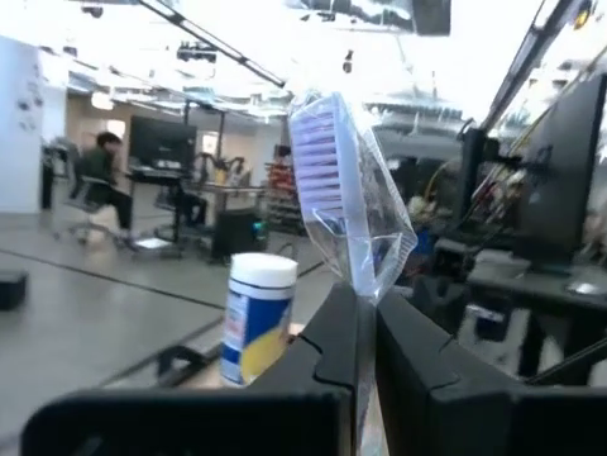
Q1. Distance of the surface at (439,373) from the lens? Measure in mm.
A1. ~61 millimeters.

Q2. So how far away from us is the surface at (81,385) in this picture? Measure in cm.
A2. ~198.4 centimeters.

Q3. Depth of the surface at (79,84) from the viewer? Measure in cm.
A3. ~488.4 centimeters.

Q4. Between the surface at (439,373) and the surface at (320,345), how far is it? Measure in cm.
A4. ~2.1 centimeters.

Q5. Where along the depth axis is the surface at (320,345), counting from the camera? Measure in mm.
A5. ~72 millimeters.

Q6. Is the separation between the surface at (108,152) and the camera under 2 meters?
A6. No.

